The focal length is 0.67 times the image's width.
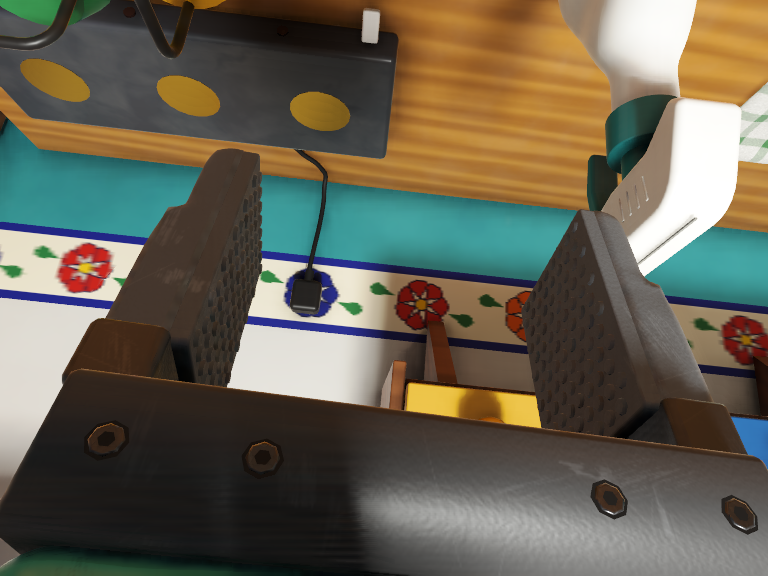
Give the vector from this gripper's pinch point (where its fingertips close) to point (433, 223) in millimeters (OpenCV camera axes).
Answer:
(61, -76, 575)

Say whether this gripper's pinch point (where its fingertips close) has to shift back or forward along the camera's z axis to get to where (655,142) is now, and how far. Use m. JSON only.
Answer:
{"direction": "forward", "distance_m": 0.062}

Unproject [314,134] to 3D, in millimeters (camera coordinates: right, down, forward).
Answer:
(-74, -163, 552)

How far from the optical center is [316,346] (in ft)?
2.107

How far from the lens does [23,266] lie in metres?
0.652

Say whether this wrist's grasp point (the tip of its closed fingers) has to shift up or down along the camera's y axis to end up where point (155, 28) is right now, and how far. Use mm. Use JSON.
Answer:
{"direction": "up", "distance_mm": 107}

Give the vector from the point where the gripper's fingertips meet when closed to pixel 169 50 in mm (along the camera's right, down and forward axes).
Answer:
(-110, -103, 121)

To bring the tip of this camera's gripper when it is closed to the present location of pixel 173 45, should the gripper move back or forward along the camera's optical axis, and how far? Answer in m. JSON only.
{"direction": "forward", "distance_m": 0.130}

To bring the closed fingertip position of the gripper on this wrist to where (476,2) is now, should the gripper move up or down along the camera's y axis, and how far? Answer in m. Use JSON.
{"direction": "up", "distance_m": 0.219}

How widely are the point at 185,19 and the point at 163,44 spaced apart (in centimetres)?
3.4

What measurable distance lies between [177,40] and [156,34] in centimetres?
2.6

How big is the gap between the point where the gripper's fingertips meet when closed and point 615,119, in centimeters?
14.1

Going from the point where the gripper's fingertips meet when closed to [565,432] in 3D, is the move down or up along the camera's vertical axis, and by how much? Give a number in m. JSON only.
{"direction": "down", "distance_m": 0.032}

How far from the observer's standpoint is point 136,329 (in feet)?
0.249

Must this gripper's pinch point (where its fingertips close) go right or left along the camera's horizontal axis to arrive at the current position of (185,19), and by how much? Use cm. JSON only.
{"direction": "left", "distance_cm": 10.9}

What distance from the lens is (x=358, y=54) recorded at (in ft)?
1.453

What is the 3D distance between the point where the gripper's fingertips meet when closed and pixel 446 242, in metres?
0.574

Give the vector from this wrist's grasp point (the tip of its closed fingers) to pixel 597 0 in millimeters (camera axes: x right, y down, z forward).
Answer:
(94, -123, 112)

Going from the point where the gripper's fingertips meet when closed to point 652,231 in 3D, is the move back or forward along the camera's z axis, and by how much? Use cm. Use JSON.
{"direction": "forward", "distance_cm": 6.5}

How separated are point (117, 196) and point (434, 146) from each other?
0.424m
